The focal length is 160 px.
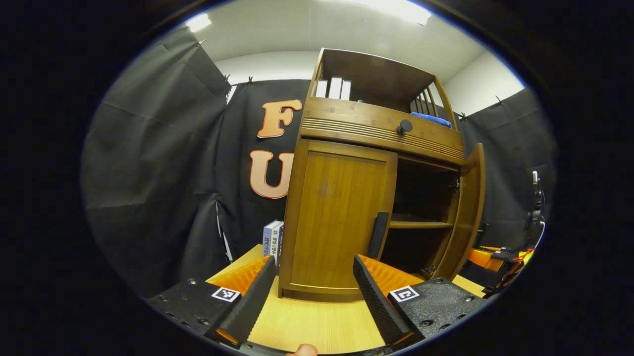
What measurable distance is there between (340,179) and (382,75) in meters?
0.738

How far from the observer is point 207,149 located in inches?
32.22

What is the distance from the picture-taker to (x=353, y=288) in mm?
385

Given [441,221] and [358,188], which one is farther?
[441,221]

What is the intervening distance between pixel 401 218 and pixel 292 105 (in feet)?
3.217

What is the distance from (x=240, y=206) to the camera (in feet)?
3.179

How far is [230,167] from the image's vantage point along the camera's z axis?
0.933 metres

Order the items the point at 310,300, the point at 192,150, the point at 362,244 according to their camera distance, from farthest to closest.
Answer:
1. the point at 192,150
2. the point at 310,300
3. the point at 362,244

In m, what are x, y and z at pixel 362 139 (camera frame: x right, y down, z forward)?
(0.124, -0.124, 0.395)

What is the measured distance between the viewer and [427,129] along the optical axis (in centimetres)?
38.9

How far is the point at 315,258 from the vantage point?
391 millimetres

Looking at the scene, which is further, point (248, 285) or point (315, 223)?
point (315, 223)

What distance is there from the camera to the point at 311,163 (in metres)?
0.402

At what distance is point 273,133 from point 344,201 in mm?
757

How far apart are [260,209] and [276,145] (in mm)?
475

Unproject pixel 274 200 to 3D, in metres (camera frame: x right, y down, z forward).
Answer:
(-0.251, 0.140, 0.937)

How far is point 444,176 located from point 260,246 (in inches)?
41.20

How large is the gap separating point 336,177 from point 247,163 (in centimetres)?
75.2

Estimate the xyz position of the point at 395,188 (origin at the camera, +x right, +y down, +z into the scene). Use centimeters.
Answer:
(21.6, 2.4, 39.3)

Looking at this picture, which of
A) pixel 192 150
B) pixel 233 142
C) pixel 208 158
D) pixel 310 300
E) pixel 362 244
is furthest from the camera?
pixel 233 142

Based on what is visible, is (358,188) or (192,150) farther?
(192,150)

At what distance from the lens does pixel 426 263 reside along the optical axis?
0.439 m

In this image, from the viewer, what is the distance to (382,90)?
0.745 metres
